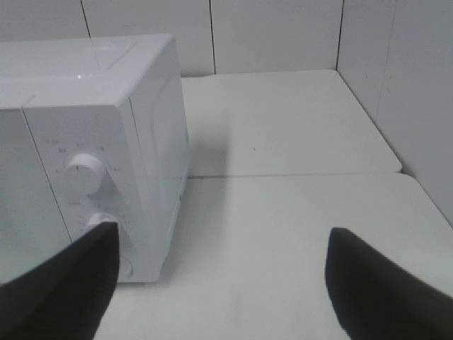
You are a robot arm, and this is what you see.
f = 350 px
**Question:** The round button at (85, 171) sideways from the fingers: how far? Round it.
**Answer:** left 13 cm

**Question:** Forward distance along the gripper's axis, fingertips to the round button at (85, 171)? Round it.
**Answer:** roughly 22 cm

